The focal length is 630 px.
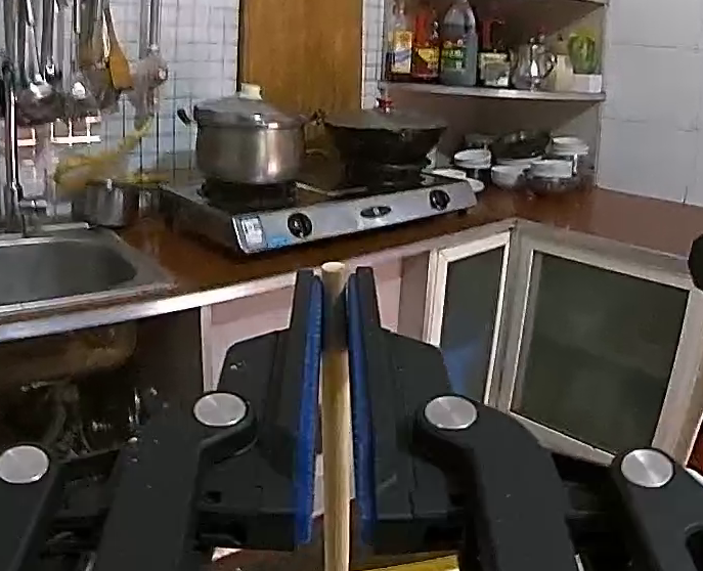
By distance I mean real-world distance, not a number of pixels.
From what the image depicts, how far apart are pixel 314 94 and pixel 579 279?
898 millimetres

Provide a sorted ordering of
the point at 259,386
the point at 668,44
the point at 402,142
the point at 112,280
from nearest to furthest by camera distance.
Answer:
the point at 259,386 < the point at 112,280 < the point at 402,142 < the point at 668,44

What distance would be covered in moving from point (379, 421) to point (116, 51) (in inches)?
56.27

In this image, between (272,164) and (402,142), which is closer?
(272,164)

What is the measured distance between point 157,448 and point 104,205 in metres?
1.397

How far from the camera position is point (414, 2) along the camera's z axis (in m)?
1.864

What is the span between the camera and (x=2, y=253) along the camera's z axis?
1.114m

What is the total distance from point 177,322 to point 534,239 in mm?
931

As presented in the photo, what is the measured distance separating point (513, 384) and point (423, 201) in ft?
2.047

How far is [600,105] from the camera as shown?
75.53 inches

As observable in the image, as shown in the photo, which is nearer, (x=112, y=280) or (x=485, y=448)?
(x=485, y=448)

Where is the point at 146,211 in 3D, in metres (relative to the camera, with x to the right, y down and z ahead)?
(-0.476, -0.161, 1.416)

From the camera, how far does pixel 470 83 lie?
1872 millimetres

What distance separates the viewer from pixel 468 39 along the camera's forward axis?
1.842 meters

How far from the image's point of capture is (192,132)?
1.534m

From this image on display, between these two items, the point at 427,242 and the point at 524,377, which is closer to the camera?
the point at 427,242

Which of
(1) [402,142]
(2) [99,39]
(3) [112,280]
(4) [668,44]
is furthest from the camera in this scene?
(4) [668,44]

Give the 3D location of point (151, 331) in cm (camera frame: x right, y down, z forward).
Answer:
(-37.8, 9.8, 117.7)

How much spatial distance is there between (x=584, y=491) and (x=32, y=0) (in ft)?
4.593

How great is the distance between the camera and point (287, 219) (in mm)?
1221

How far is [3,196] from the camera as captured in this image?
1279 millimetres

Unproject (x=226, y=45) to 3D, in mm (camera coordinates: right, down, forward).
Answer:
(-329, -619, 1545)

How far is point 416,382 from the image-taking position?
93mm
